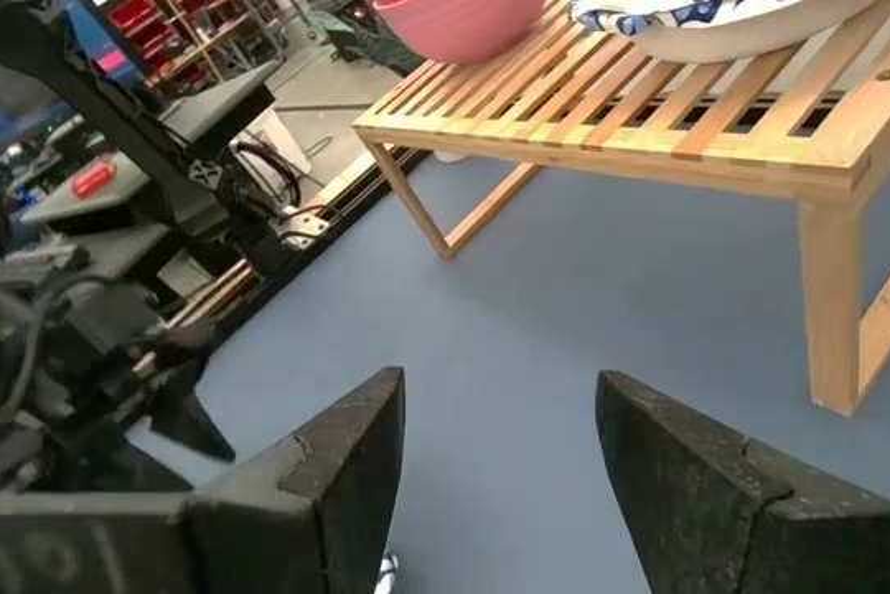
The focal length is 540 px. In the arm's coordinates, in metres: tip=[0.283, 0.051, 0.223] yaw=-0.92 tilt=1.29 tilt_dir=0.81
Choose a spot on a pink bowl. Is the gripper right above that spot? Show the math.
Pink bowl: pixel (459, 32)
Where the gripper would land: below the picture
Offset right in the picture ≈ -0.016 m
Offset up in the picture ≈ 0.375 m
Picture right, in the arm's axes = (cos(yaw), sin(yaw)) = (cos(-0.92), sin(-0.92)) = (0.606, -0.796)
Picture up, in the arm's axes = (-sin(yaw), cos(yaw)) = (0.796, 0.606)
Move = offset right × picture right + offset up × picture up = -0.016 × (0.606, -0.796) + 0.375 × (0.796, 0.606) = (0.289, 0.240) m
Target = tip + move = (0.283, 0.051) + (0.289, 0.240) = (0.572, 0.291) m
Length of the move = √(0.289² + 0.240²) = 0.376 m
Lined up (within 0.02 m)? 0.376 ≥ 0.02, so no
